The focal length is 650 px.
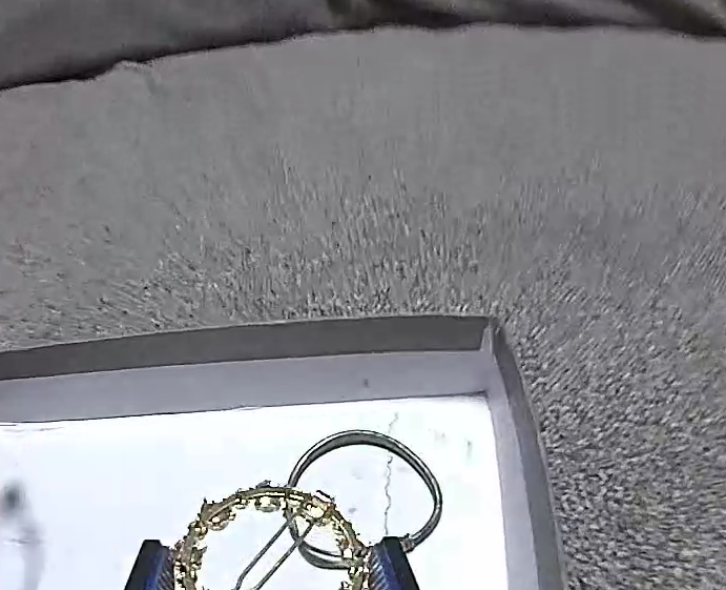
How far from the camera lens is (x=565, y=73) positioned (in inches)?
17.18

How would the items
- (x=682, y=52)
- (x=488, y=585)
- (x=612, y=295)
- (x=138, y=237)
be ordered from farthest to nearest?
(x=682, y=52) → (x=138, y=237) → (x=612, y=295) → (x=488, y=585)

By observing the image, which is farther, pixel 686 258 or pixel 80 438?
pixel 686 258

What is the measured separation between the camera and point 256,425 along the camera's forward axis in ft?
0.709

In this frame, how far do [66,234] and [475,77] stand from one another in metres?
0.288

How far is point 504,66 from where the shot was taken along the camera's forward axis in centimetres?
44.9

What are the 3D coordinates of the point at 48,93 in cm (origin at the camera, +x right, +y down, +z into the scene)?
(-28.5, -20.2, 54.1)

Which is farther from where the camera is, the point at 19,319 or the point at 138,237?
the point at 138,237

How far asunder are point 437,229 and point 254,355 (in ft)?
0.404

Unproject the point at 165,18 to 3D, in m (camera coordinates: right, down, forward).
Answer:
(-0.171, -0.263, 0.544)

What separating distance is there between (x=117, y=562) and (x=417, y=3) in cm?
49.4

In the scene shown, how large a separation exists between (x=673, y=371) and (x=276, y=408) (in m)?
0.146

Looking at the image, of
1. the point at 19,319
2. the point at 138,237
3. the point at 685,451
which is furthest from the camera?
the point at 138,237

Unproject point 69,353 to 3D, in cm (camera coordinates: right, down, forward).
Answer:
(-10.4, 1.9, 21.3)

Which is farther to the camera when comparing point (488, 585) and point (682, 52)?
point (682, 52)

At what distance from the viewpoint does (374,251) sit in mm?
289

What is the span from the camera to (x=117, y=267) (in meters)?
0.304

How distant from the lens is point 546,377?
0.224 meters

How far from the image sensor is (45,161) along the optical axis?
16.68 inches

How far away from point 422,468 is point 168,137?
314 millimetres

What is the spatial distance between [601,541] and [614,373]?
0.224ft

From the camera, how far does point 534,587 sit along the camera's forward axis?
14.4 centimetres

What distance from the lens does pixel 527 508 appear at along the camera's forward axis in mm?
159
